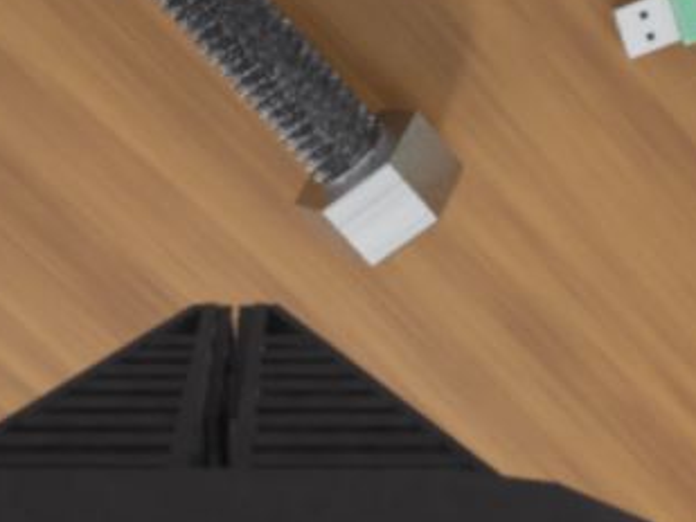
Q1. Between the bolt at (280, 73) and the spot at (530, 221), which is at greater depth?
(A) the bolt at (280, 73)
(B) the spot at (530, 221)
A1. B

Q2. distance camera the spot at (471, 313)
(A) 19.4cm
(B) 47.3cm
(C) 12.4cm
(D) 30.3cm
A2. D

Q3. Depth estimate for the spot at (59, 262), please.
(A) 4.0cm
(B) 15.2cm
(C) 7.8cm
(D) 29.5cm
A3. D

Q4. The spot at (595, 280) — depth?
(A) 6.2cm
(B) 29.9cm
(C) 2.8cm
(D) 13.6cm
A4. B

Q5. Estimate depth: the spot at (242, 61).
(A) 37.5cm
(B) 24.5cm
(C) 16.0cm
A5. B

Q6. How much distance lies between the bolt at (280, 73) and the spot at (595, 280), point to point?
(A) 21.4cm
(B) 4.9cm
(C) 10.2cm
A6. C

